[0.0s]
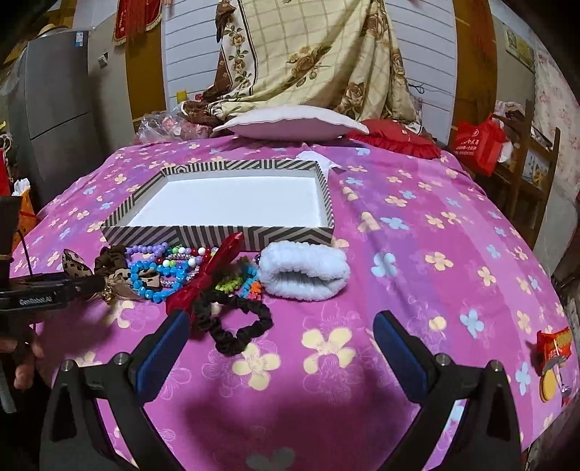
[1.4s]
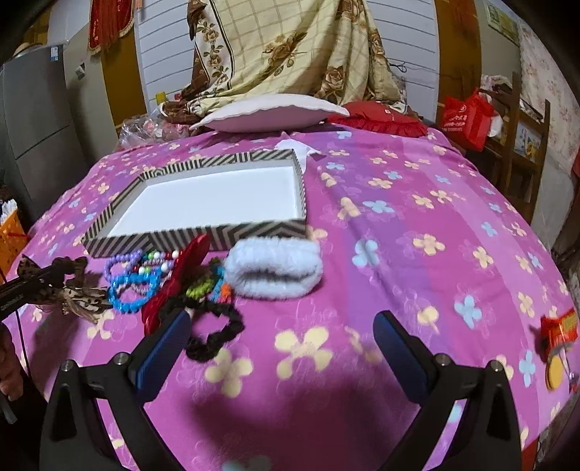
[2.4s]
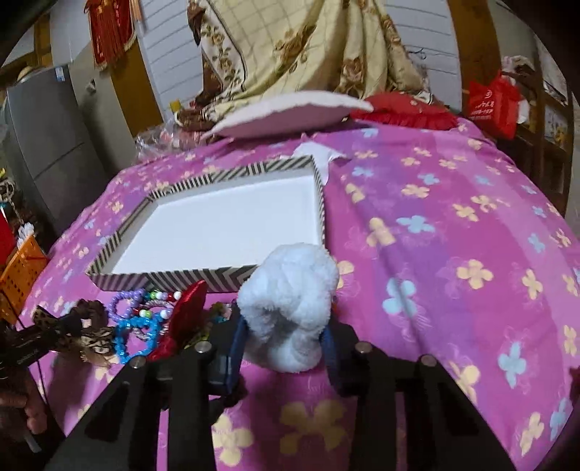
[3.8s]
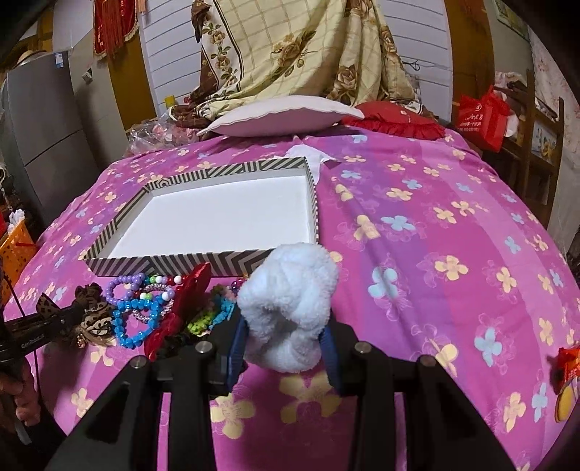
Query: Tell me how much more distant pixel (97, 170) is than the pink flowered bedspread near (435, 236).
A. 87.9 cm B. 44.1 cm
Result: A. 87.9 cm
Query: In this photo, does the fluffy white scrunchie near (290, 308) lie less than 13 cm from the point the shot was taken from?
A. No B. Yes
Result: B. Yes
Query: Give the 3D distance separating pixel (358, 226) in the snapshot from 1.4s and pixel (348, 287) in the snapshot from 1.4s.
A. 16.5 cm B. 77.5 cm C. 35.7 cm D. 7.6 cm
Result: D. 7.6 cm
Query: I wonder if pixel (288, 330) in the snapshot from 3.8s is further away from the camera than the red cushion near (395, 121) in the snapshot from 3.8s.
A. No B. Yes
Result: A. No
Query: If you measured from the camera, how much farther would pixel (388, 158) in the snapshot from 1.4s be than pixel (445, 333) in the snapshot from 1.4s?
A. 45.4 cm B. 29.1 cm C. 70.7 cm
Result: B. 29.1 cm
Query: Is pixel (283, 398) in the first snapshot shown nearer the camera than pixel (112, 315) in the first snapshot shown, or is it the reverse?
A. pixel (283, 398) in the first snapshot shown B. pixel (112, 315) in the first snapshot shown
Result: A. pixel (283, 398) in the first snapshot shown
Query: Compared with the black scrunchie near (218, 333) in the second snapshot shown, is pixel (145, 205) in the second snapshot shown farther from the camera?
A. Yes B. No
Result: A. Yes
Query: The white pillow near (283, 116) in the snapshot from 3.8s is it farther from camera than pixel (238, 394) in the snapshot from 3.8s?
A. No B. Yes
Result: B. Yes
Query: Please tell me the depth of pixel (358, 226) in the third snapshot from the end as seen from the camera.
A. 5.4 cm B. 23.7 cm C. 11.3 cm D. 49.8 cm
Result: B. 23.7 cm
